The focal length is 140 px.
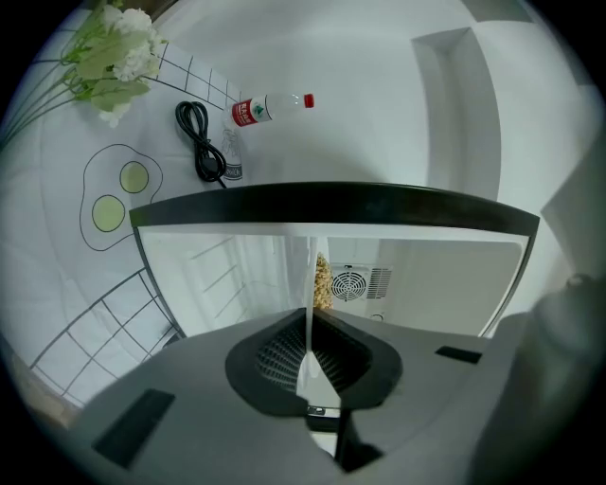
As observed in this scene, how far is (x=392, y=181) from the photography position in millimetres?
357

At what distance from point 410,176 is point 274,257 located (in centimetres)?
44.1

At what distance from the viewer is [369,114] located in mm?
294

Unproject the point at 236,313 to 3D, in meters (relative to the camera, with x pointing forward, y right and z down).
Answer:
(0.285, -0.154, 0.164)

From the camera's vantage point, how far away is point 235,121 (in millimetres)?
265

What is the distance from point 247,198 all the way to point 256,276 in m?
0.301

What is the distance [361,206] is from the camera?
0.215ft

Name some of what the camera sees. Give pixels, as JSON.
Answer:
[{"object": "plate", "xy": [311, 276]}]

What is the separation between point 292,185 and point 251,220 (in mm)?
32

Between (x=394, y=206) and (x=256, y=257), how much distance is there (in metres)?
0.305

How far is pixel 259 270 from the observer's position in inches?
13.01

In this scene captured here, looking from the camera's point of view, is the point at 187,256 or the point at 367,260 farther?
the point at 367,260

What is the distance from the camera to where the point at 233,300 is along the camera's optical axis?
278 millimetres

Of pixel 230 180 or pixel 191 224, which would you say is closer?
pixel 191 224

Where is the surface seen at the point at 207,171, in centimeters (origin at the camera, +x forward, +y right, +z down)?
(23.3, -18.9, -13.5)

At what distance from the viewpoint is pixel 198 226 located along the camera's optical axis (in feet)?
0.322

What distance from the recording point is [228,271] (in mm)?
265

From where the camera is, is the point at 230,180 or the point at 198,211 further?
the point at 230,180
